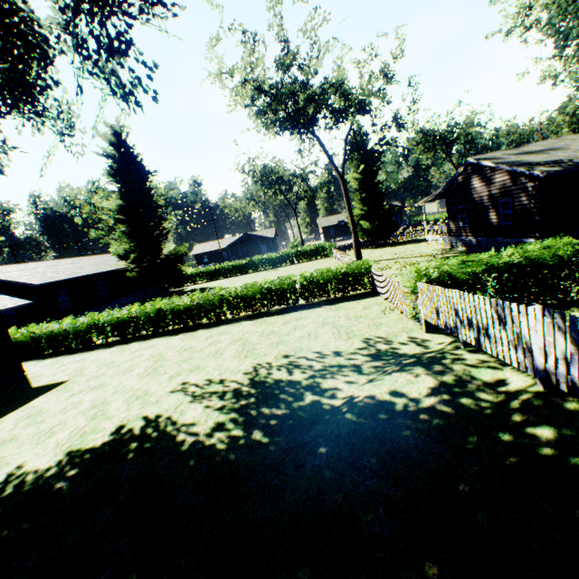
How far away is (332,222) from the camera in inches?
2894

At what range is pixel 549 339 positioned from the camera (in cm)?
442

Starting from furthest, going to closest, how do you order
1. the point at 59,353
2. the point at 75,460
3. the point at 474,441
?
1. the point at 59,353
2. the point at 75,460
3. the point at 474,441

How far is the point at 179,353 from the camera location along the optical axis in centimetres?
1323

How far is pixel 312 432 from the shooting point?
5.99 meters

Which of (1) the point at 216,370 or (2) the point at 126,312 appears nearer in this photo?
(1) the point at 216,370

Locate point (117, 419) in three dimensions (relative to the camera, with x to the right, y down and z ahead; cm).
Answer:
(-506, 381, 849)

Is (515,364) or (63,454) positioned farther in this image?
(63,454)

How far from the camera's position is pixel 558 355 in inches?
169

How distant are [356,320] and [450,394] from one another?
6889 millimetres

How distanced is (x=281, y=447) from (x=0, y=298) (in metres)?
16.9

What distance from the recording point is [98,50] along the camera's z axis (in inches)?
335

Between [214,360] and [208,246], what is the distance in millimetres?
66477

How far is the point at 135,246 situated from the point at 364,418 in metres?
33.3

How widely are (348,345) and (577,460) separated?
695 centimetres

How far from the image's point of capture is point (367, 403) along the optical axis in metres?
6.18

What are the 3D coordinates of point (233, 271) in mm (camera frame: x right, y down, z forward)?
(-8198, -2599, 42656)

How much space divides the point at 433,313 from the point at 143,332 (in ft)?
56.2

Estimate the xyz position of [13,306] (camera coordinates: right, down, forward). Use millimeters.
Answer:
(-13239, 802, 13867)

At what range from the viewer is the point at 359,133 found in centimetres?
2864

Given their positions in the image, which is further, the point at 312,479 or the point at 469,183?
the point at 469,183

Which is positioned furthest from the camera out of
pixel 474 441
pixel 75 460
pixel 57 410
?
pixel 57 410

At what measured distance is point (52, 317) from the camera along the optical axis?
79.0 ft
